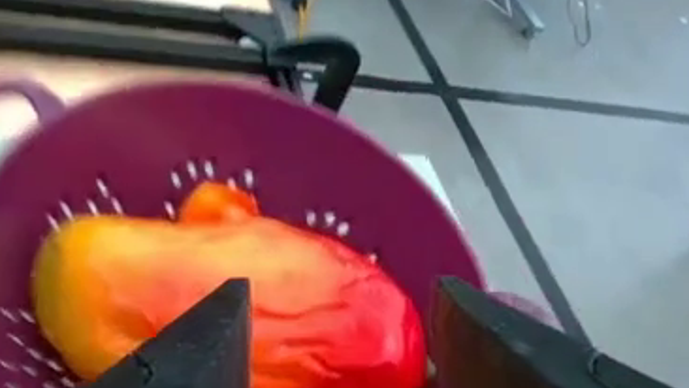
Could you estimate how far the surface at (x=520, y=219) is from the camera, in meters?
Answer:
Depth: 1.953 m.
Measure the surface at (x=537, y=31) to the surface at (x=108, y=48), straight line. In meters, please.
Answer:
approx 2.574 m
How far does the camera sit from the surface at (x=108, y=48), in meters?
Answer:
Looks like 0.505 m.
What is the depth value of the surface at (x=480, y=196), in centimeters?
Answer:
Approximately 195.2 cm.
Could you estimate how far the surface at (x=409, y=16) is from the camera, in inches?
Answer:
Roughly 99.6 in.
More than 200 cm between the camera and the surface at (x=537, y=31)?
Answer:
yep
